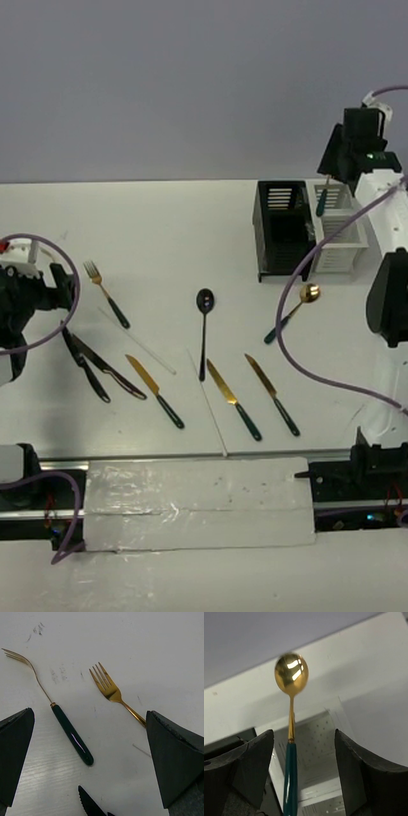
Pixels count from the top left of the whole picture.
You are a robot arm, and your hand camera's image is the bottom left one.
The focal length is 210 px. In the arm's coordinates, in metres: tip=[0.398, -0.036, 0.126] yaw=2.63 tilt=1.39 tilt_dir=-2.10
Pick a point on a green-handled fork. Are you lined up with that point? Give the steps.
Green-handled fork: pixel (67, 733)
Where the gripper would land, going straight down: (83, 749)
Gap right in the image ≈ -0.021 m
Gap up in the image ≈ 0.018 m
Image right, in the arm's axes = (cos(yaw), sin(yaw)) = (cos(2.63), sin(2.63)) = (-0.872, 0.490)
Image up, in the arm's axes = (-sin(yaw), cos(yaw)) = (-0.490, -0.872)
Move = gap right × image right + gap up × image up = -0.021 × (-0.872, 0.490) + 0.018 × (-0.490, -0.872) = (0.009, -0.026) m
New position = tip + move = (0.398, -0.036) + (0.009, -0.026) = (0.407, -0.062) m
Distance to move = √(0.009² + (-0.026)²) = 0.028 m
Lined up (within 0.02 m)? 0.028 ≥ 0.02, so no
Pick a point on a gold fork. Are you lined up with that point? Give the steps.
Gold fork: pixel (112, 688)
Where the gripper would land, going straight down: (83, 749)
Gap right in the image ≈ 0.035 m
Gap up in the image ≈ 0.084 m
Image right, in the arm's axes = (cos(yaw), sin(yaw)) = (cos(2.63), sin(2.63)) = (-0.872, 0.490)
Image up, in the arm's axes = (-sin(yaw), cos(yaw)) = (-0.490, -0.872)
Move = gap right × image right + gap up × image up = 0.035 × (-0.872, 0.490) + 0.084 × (-0.490, -0.872) = (-0.072, -0.056) m
New position = tip + move = (0.398, -0.036) + (-0.072, -0.056) = (0.326, -0.092) m
Distance to move = √((-0.072)² + (-0.056)²) = 0.091 m
Lined up (within 0.02 m)? 0.091 ≥ 0.02, so no
